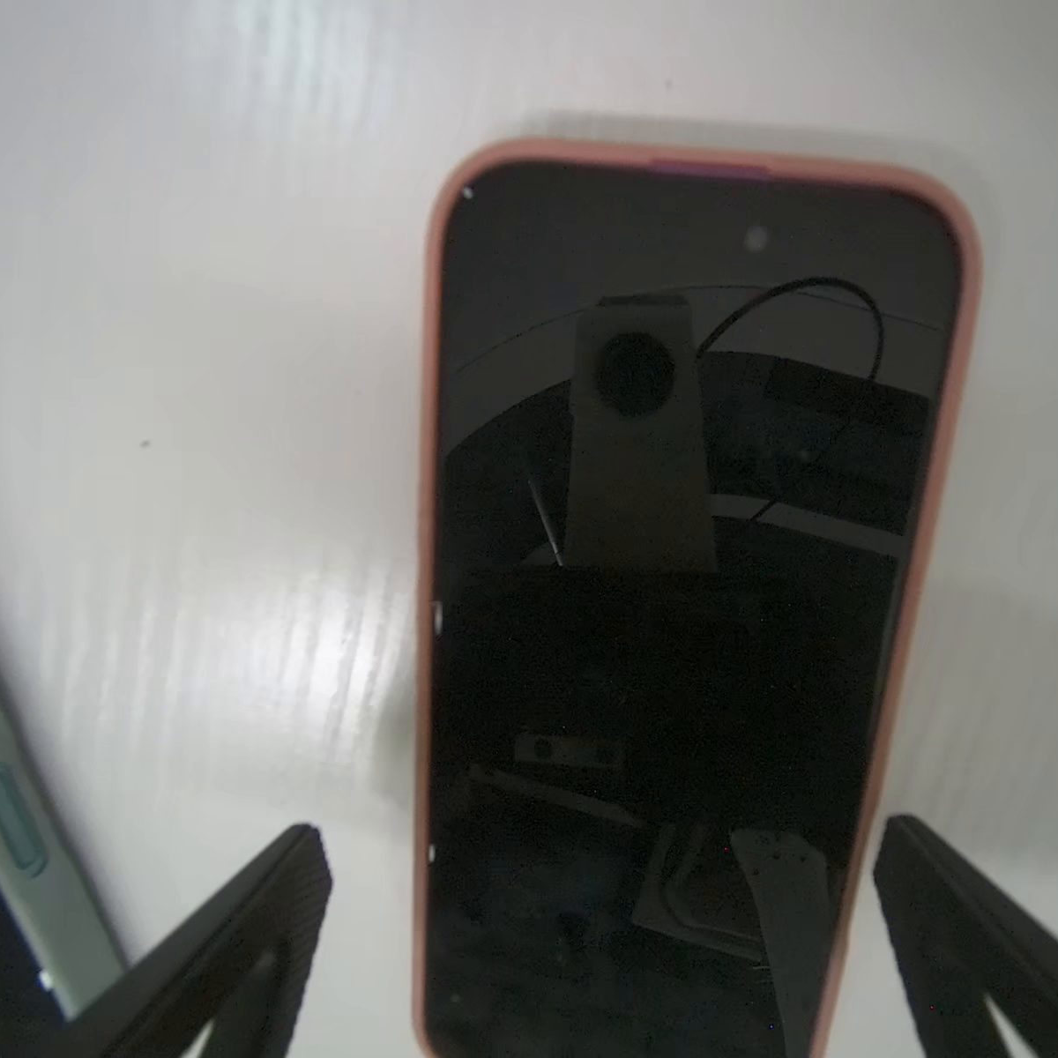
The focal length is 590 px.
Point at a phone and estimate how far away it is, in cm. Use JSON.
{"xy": [696, 336], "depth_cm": 8.4}
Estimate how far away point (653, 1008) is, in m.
0.105
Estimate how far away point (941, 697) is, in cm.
10.1
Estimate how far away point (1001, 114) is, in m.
0.085
